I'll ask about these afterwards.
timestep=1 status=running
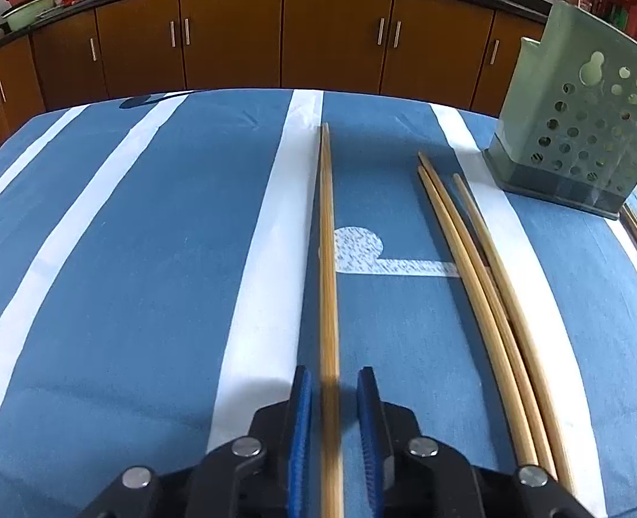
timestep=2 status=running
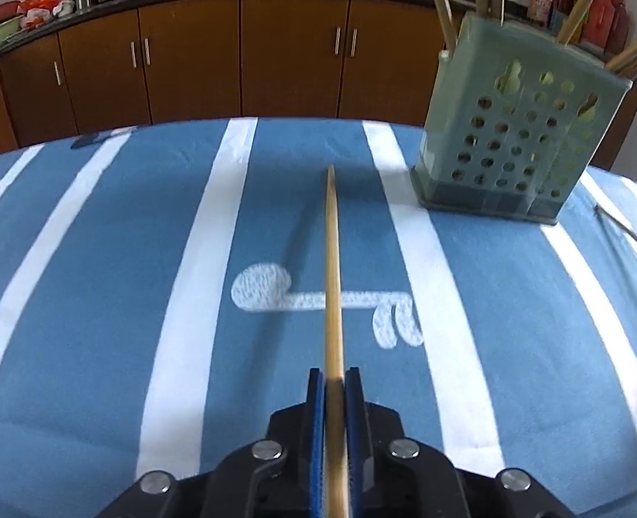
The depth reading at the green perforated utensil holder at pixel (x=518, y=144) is two hundred twelve millimetres.
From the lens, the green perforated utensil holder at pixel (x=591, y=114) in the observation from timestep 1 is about one hundred seventy-five millimetres away.
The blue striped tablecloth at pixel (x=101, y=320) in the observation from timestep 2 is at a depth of one hundred sixty-nine millimetres.
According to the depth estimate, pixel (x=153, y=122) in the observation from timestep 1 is two hundred seventy-seven millimetres from the camera.
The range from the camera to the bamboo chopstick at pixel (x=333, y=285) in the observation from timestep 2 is one hundred fifty-seven millimetres.
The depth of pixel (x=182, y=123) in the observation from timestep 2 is three hundred thirty-eight millimetres.
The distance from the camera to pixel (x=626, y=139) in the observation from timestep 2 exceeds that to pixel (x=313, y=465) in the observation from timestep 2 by one thousand two hundred sixty-two millimetres.
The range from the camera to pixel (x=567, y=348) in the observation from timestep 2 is one hundred seventy-three millimetres.
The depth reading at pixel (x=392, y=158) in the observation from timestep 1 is two hundred forty-five millimetres.
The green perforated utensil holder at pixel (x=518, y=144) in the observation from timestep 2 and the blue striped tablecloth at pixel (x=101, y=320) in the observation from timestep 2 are two hundred eighty-two millimetres apart.
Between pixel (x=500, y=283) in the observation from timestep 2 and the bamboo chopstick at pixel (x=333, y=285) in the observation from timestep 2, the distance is one hundred twenty millimetres.
